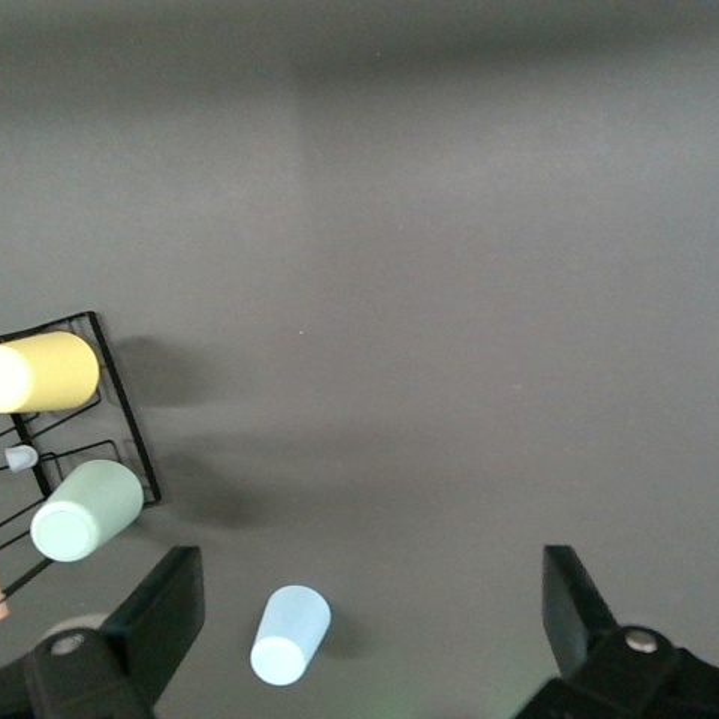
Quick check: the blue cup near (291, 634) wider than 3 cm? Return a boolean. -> true
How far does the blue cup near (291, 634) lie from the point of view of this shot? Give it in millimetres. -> 592 mm
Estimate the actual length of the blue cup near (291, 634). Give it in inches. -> 4.3 in
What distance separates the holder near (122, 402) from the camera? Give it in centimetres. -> 63.1 cm
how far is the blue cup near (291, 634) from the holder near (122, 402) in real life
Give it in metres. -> 0.307 m
